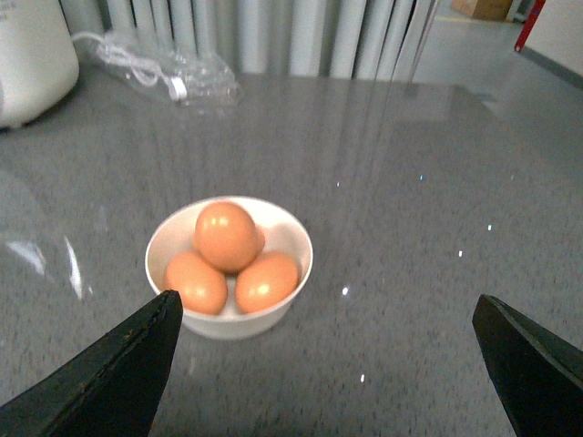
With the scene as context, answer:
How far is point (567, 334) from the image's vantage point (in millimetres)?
290

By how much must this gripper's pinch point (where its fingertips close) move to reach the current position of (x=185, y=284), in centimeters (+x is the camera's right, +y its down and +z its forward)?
(-7.9, 1.8, 14.1)

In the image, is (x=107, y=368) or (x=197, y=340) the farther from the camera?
(x=197, y=340)

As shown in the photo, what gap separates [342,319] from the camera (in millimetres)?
283

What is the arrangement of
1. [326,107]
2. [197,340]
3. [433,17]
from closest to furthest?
[197,340] → [326,107] → [433,17]

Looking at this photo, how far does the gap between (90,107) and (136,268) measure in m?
0.32

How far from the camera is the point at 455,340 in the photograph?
0.28 metres

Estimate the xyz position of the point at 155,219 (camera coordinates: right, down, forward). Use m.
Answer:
(-0.132, -0.003, 0.348)

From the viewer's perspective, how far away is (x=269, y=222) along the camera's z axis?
0.30 metres

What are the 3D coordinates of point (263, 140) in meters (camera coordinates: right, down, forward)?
(-0.038, -0.109, 0.479)

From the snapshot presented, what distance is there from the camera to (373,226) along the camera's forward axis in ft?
1.21

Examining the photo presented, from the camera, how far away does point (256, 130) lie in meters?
0.50

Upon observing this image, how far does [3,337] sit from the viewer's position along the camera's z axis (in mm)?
248

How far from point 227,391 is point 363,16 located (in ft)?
2.07

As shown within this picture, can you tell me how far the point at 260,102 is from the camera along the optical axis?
567 millimetres

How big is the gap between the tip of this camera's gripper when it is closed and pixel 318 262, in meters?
0.23

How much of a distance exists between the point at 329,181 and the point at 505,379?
1.133 ft

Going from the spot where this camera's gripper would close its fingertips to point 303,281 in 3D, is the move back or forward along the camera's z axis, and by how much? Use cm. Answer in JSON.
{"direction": "forward", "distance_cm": 14.3}

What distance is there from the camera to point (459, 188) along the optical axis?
0.43 m

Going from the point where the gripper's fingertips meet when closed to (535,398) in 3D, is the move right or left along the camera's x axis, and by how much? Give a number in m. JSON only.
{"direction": "right", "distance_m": 0.045}

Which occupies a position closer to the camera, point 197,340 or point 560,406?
point 560,406

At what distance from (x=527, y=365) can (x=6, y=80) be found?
0.52 metres

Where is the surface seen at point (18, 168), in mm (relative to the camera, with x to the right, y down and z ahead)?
(-296, -59, 388)

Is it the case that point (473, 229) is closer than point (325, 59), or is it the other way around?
point (473, 229)

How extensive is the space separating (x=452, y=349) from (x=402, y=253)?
0.10 m

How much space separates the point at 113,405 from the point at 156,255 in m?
0.20

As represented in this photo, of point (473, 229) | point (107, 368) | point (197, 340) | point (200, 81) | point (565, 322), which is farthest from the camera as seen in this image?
point (200, 81)
